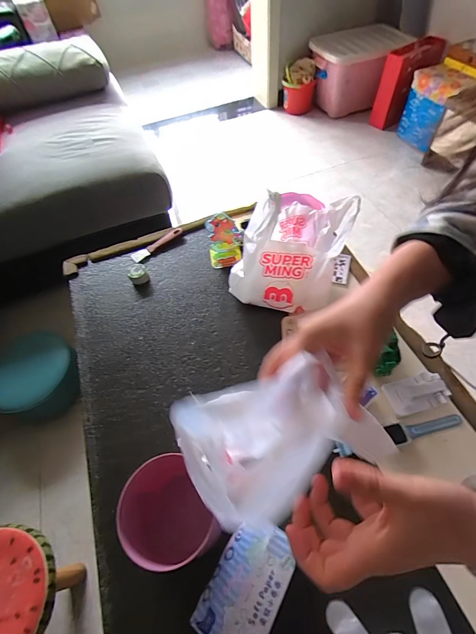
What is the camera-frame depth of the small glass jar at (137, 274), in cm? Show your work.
Opposite edges: (133, 265), (144, 284)
Physical span parallel to the image plane ≈ 5.6 cm
Span in the image = √((144 − 133)² + (284 − 265)²) = 22 px
Focal length ≈ 310 px
Distance from the camera = focal length × physical span / span in the image = 310 × 5.6 / 22 = 78.9 cm
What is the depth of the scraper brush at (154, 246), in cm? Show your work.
Opposite edges: (132, 260), (182, 229)
Physical span parallel to the image plane ≈ 16.3 cm
Span in the image = √((182 − 132)² + (260 − 229)²) = 59 px
Distance from the camera = focal length × physical span / span in the image = 310 × 16.3 / 59 = 85.6 cm
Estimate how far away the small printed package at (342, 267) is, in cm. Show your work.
Opposite edges: (344, 253), (339, 285)
Physical span parallel to the image plane ≈ 7.8 cm
Span in the image = √((344 − 339)² + (285 − 253)²) = 32 px
Distance from the camera = focal length × physical span / span in the image = 310 × 7.8 / 32 = 75.6 cm
